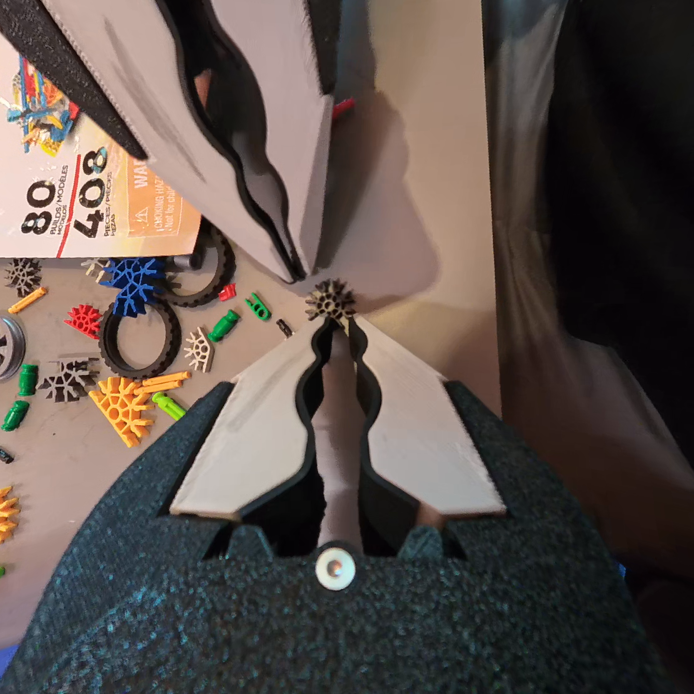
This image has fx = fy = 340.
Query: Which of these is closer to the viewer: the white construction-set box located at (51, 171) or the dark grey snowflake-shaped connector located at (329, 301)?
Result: the dark grey snowflake-shaped connector
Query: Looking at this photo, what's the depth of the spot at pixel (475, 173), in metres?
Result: 0.150 m
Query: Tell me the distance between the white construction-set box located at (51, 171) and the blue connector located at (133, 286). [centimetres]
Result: 9.1 cm
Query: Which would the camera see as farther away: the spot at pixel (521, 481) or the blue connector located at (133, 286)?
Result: the blue connector located at (133, 286)
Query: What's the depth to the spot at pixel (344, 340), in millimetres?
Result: 156 mm
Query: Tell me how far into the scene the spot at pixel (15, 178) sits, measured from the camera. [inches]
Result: 7.5 in
